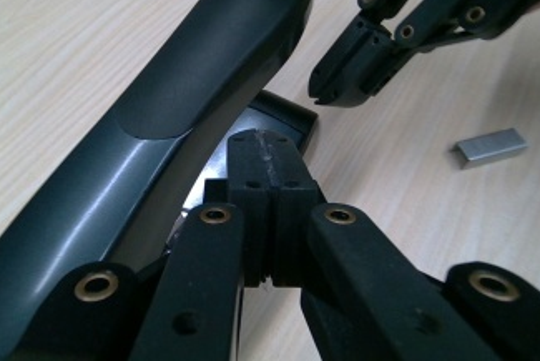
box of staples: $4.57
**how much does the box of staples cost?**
the box of staples costs $4.57.

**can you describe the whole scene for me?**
a black gripper with brass-coloured joints reaches in from the bottom, beside a long, dark, glossy object that looks like a stapler. part of a second gripper shows at the top right, and a small silver strip of staples lies on the right. everything sits on a surface with a wood grain pattern.

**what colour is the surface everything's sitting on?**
pale beige, like light wood

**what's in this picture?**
a robot gripper up close next to what looks like a dark stapler, with a small strip of staples nearby and another gripper at the top right.

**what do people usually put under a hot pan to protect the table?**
a trivet

